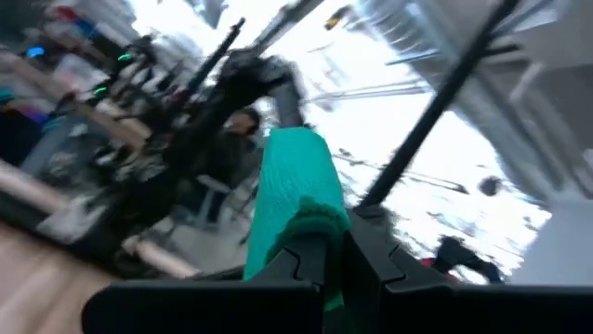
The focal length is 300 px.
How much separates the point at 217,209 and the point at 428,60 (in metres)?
2.188

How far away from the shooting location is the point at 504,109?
250.5 cm

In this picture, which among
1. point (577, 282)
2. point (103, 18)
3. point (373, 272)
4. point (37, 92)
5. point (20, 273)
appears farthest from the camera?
point (103, 18)

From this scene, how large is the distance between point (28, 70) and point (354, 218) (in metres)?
2.190

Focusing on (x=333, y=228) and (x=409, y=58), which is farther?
(x=409, y=58)

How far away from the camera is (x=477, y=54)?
0.627m

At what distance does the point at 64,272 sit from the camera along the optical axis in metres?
0.416

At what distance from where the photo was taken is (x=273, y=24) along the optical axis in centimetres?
314.0

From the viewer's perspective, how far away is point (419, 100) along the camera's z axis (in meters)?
3.307

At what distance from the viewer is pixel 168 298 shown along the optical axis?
3.4 centimetres

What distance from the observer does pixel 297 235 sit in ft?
0.262

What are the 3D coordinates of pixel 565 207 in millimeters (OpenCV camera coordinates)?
(2380, 362, 2611)

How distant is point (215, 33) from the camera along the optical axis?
3.861 m

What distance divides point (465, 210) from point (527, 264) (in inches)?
39.07

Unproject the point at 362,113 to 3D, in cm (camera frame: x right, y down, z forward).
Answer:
(87.1, -70.3, 399.8)

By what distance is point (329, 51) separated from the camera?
3.686 meters

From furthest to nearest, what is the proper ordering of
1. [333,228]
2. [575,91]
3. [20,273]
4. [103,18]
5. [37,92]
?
[103,18] → [575,91] → [37,92] → [20,273] → [333,228]

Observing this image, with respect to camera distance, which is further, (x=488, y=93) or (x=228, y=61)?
(x=488, y=93)

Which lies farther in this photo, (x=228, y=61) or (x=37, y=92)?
(x=37, y=92)

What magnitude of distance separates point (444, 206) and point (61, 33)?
16.826ft

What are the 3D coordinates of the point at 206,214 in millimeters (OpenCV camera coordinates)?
(-739, 392, 2487)

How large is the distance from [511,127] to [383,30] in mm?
1402

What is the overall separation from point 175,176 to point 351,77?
359.6cm
